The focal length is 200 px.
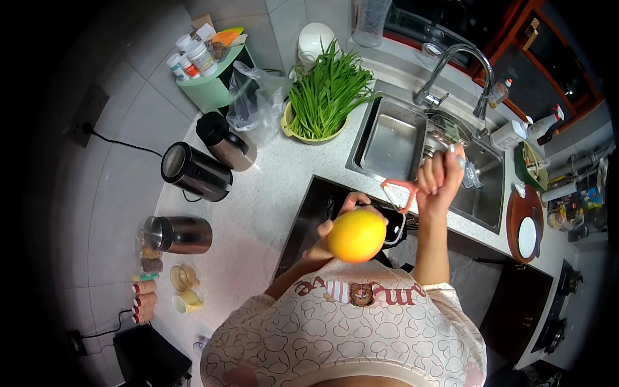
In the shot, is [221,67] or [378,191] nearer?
[221,67]

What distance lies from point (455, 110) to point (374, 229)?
0.853 meters

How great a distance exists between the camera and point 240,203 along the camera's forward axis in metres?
0.679

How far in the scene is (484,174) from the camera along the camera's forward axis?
81.2 centimetres

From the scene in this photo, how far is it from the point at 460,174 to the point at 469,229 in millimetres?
583

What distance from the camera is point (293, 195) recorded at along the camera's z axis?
0.675 meters

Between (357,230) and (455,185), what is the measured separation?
6.27 inches

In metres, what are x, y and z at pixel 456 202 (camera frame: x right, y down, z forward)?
(0.751, 0.018, 0.902)

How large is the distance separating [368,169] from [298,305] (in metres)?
0.552

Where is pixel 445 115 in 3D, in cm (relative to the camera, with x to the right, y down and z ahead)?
(58.9, -39.0, 73.1)

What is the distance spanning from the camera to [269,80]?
47.6 cm

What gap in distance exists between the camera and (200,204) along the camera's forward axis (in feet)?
2.266

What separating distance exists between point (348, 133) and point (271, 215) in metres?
0.412

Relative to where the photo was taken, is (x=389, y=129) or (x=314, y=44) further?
(x=389, y=129)

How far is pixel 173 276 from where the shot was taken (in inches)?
22.93

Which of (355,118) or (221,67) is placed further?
(355,118)

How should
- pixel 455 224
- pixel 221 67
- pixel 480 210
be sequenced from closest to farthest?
pixel 221 67 < pixel 455 224 < pixel 480 210

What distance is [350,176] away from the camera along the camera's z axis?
0.683 m

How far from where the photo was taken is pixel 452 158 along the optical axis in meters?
0.217

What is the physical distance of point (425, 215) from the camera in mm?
289

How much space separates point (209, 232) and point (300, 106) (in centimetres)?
56.3

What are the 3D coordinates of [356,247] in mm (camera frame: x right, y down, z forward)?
(51, 67, 267)

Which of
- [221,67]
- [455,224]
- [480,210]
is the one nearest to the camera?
[221,67]
